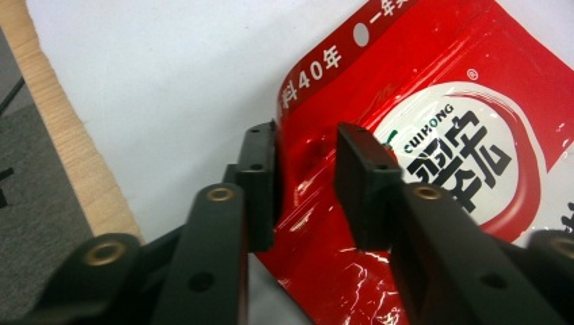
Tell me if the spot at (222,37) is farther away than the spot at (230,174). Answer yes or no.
Yes
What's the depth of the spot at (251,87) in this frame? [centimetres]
11.6 centimetres
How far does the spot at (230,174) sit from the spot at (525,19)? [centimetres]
15.8 centimetres
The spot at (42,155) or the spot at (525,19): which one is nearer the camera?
The spot at (525,19)
